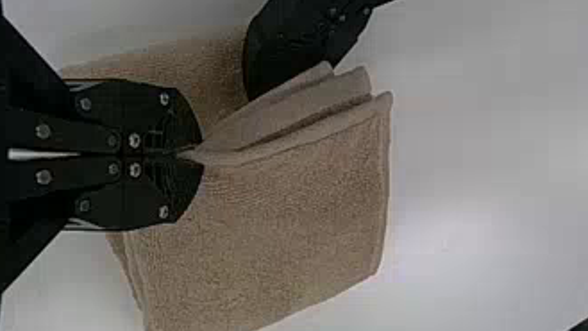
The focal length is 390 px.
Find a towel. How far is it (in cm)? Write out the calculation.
Position in the image: (272, 242)
Edges: (213, 39), (291, 313)
Apparent size = √((291 - 213)² + (313 - 39)²) = 285 px
Physical size ≈ 21.7 cm
Distance = focal length · physical size / apparent size = 390 · 21.7 / 285 = 29.7 cm
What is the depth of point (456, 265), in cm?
40.8
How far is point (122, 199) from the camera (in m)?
0.150
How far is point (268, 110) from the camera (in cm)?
23.4
